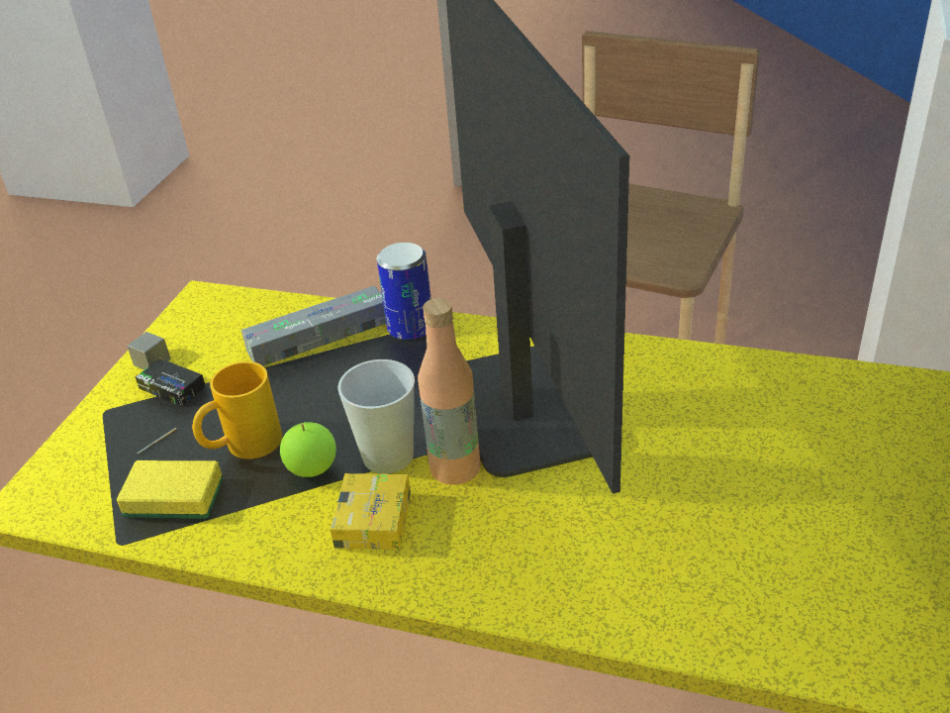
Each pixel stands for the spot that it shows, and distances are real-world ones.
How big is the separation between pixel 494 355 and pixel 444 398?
262mm

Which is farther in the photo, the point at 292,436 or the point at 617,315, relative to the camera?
the point at 292,436

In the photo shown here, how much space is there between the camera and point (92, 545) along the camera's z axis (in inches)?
44.81

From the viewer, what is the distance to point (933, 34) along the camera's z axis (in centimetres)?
179.9

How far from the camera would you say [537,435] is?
3.989 feet

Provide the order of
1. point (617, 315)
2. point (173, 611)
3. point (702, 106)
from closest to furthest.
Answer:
1. point (617, 315)
2. point (173, 611)
3. point (702, 106)

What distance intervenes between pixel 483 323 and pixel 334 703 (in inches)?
38.49

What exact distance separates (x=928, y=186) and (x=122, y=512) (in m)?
1.460

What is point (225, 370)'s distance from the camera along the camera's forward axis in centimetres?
121.9

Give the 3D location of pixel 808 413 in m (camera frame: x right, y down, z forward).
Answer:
(0.404, 0.069, 1.229)

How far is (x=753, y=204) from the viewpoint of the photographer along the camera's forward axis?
133.98 inches

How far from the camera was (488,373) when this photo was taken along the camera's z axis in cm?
131.5

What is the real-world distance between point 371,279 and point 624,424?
205.3cm

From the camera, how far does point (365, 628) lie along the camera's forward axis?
7.025ft

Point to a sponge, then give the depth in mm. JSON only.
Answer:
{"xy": [170, 489], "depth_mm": 1157}

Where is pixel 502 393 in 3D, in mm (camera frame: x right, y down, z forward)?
(34, 47, 1277)

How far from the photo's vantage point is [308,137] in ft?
13.286

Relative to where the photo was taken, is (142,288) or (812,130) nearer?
(142,288)
